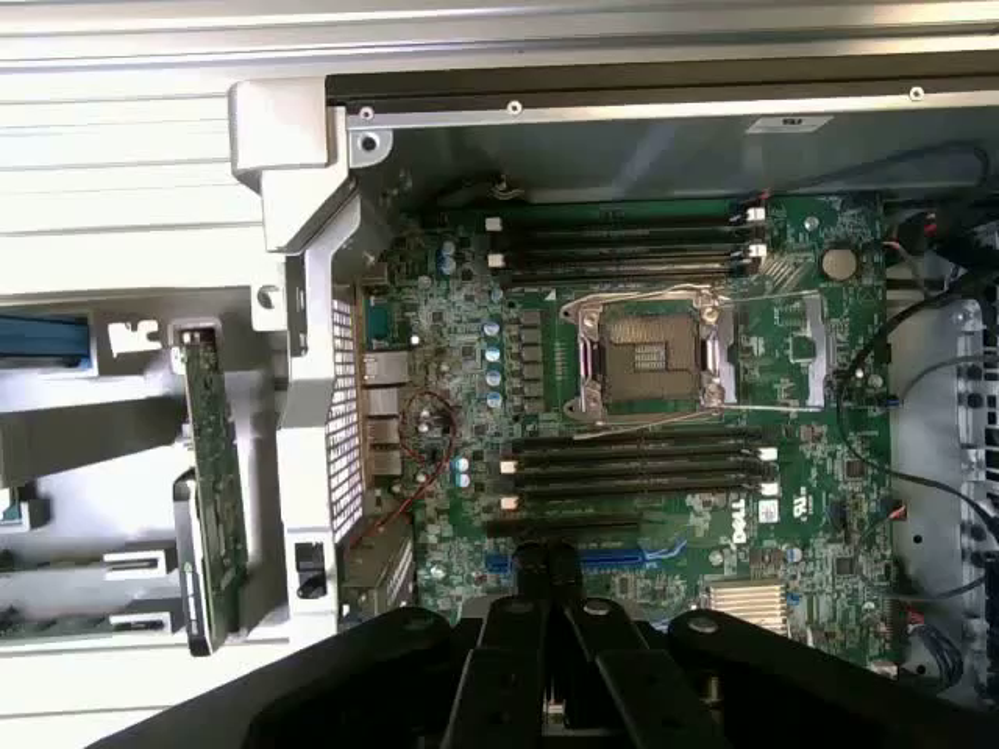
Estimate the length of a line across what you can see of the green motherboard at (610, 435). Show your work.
True size ~ 25.2 cm
Edges: (406, 440), (835, 430)
Apparent size = sqrt((835 - 406)**2 + (440 - 430)**2) = 429 px
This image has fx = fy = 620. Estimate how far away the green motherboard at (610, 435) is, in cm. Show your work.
Depth = focal length * true size / apparent size = 620 * 25.2 / 429 = 36.4 cm
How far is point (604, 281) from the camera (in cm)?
35.5
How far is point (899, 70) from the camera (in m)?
0.213
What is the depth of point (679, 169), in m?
0.292
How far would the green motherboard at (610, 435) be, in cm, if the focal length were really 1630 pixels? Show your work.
Depth = focal length * true size / apparent size = 1630 * 25.2 / 429 = 95.7 cm
